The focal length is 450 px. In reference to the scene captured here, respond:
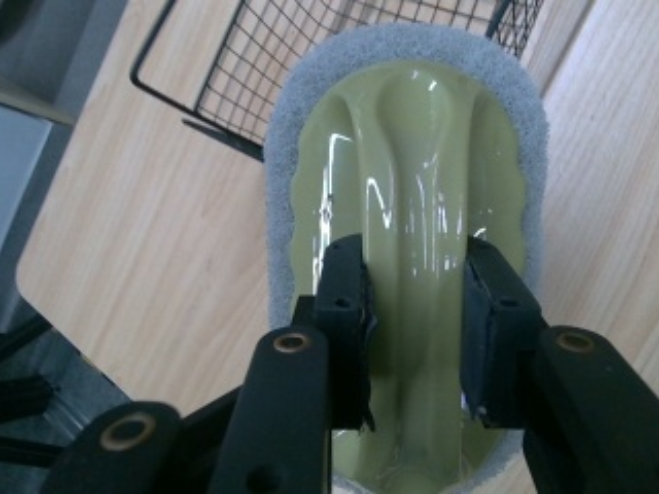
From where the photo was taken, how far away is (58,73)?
147.9 cm

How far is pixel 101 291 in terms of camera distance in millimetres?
410

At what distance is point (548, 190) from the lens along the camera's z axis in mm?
247

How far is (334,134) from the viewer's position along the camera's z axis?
0.331 ft

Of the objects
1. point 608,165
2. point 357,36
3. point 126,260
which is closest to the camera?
point 357,36

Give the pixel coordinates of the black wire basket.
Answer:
(270, 62)

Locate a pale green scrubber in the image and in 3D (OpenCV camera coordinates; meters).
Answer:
(404, 155), at (0.016, -0.019, 0.091)

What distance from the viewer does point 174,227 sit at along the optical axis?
375mm

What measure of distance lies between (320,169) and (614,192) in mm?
201

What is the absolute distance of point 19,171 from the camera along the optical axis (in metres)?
1.31

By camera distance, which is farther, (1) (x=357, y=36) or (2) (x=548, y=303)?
(2) (x=548, y=303)

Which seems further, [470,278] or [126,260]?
[126,260]

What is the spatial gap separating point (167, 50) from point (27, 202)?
121.4 centimetres

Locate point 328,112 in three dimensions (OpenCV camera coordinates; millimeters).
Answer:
(0, -30, 100)

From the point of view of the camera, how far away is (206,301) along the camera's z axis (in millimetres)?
353

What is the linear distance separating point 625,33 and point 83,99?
4.999 feet

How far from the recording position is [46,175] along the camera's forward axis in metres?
1.38

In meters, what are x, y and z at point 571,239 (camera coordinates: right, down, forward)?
(0.135, -0.004, 0.240)

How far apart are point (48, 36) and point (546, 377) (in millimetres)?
1874
